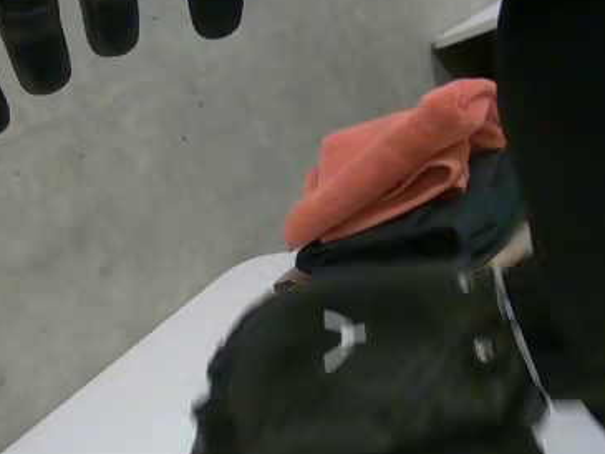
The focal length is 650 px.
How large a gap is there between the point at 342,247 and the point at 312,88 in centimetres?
70.5

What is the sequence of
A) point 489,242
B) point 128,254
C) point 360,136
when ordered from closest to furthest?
point 489,242 < point 360,136 < point 128,254

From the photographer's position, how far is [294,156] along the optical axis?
1186 millimetres

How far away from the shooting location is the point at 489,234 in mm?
559

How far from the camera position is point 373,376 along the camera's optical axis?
203mm

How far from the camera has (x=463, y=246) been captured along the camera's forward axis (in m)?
0.54

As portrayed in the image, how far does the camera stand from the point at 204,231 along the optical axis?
974 mm

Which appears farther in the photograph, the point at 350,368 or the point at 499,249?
the point at 499,249

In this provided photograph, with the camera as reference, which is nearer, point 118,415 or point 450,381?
point 450,381

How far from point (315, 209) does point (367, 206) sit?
0.160ft

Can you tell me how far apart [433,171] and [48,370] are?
0.48m

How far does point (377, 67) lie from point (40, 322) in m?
1.00

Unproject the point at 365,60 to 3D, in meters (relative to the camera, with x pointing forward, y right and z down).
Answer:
(1.445, 0.132, -0.356)

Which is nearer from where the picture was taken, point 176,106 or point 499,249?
point 499,249

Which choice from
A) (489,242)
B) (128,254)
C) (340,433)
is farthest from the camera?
(128,254)

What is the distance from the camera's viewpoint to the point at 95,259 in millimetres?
806

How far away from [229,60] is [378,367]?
3.088ft

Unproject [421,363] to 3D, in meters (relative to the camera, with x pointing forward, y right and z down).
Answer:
(0.205, 0.037, 0.043)

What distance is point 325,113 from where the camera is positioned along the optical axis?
1.29 metres

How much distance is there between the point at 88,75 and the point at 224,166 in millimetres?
267

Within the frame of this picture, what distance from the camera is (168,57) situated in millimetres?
968

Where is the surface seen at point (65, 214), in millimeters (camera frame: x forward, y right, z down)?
(782, -293, -16)

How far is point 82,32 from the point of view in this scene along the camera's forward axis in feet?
2.76
